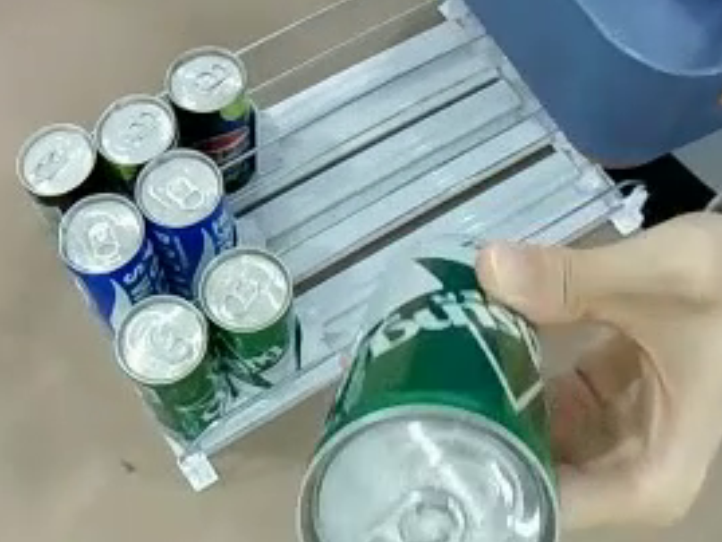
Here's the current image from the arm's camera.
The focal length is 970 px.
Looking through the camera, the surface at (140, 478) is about 62.8 centimeters away.
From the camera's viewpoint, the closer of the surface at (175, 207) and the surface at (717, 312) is the surface at (717, 312).
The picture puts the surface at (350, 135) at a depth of 72.9 centimeters.
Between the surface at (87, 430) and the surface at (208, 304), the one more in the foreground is the surface at (208, 304).
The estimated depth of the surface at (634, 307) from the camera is 28.3 centimeters.
